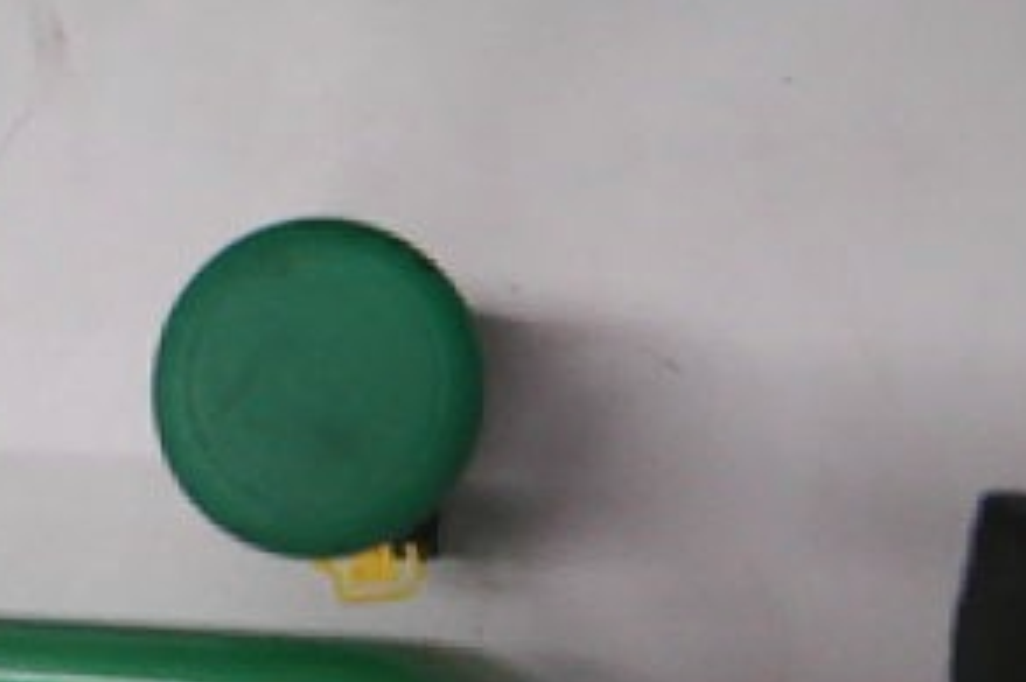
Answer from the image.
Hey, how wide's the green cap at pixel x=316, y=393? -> 37 mm
